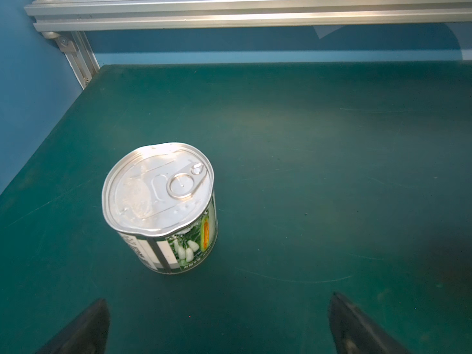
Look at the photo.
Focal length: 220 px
- Find the gripper displacement, left-right and up-down in the camera view, that aligns it with the tin can near (158,187).
- Left by 3.5 cm / up by 2.3 cm.
- Robot, how far forward along the gripper's axis is the tin can near (158,187) from your fingertips?
- Roughly 5.9 cm.
